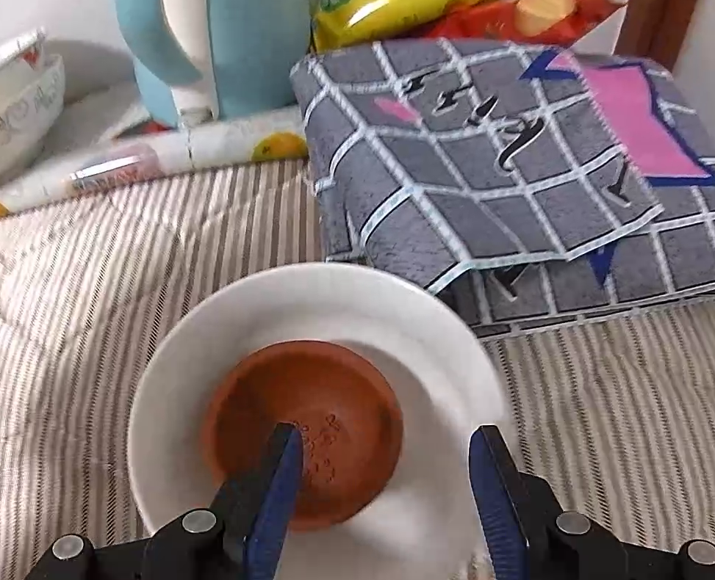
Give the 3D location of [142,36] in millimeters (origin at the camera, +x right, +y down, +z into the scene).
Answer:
(-119, -141, 201)

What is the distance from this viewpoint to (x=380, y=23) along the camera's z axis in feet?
0.985

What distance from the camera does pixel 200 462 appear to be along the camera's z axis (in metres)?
0.146

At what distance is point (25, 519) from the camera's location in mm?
160

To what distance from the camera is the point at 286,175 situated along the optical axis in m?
0.285

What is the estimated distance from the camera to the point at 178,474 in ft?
0.439

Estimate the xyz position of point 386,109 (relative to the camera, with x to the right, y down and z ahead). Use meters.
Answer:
(0.015, -0.096, 0.227)

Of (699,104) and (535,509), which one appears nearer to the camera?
(535,509)

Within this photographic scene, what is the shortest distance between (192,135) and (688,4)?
0.494 metres

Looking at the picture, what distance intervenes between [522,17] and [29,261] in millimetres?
376

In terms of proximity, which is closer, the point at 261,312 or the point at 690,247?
the point at 261,312

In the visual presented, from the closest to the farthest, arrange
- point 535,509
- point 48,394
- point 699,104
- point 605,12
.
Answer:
1. point 535,509
2. point 48,394
3. point 605,12
4. point 699,104

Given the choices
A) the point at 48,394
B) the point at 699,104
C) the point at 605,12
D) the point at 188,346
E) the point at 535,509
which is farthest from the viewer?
the point at 699,104

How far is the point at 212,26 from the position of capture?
249mm

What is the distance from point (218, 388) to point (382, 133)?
13.4 cm

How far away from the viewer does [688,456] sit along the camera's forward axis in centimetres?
16.9

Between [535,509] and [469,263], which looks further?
[469,263]

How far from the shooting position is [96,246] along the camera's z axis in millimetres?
261

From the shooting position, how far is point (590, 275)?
0.221 metres

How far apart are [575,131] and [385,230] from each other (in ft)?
0.465

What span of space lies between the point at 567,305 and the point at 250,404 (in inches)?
6.43

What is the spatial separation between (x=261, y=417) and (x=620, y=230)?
19.9 cm

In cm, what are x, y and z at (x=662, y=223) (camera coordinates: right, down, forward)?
(17.7, -4.2, 22.0)
